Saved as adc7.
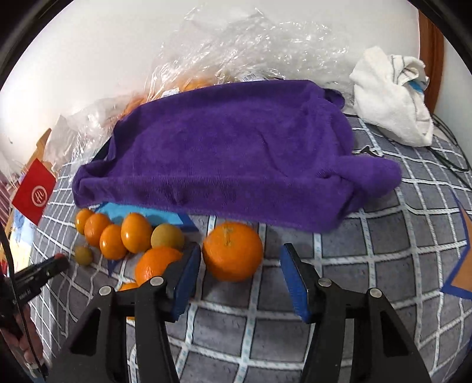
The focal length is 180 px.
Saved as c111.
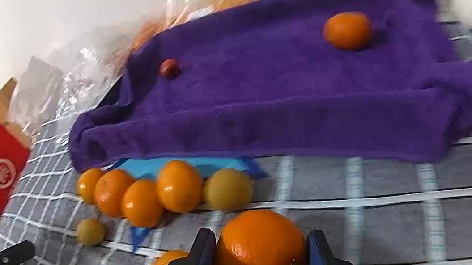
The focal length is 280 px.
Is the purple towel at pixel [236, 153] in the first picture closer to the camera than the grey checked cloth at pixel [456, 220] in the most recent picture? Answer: no
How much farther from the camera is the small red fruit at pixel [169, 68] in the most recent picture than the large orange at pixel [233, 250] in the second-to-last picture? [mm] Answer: 189
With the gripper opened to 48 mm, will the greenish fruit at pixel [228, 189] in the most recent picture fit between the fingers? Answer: yes
